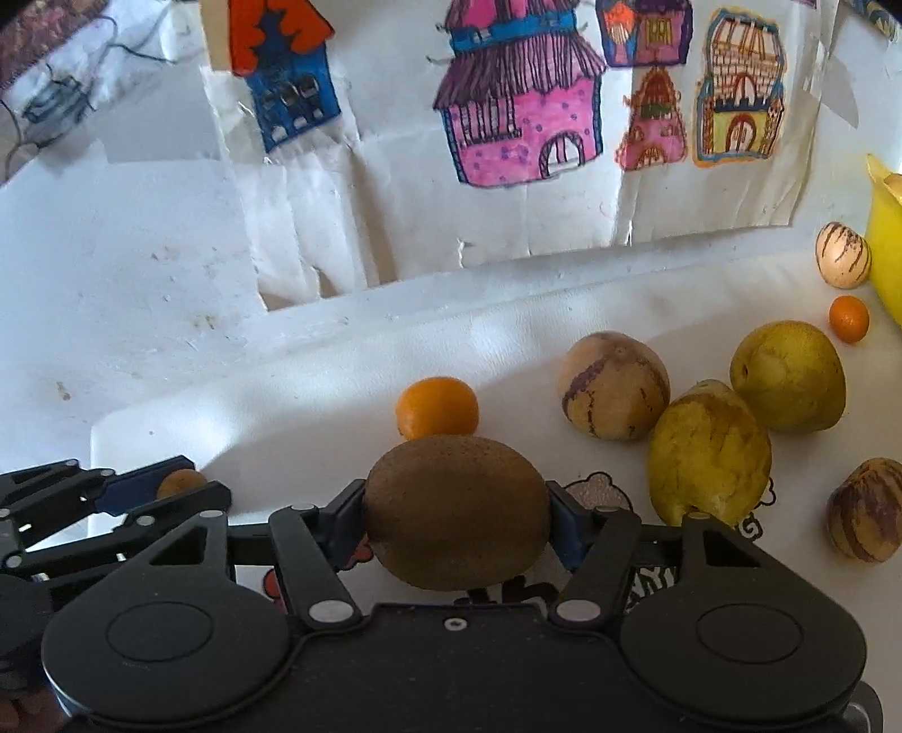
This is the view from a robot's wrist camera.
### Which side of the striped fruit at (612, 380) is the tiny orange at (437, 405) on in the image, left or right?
Left.

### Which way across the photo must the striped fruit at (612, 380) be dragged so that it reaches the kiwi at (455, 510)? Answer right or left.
Left.

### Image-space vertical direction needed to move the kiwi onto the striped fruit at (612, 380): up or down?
Up.

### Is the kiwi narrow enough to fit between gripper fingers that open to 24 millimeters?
No.

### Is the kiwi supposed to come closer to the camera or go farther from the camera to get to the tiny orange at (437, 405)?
Farther.

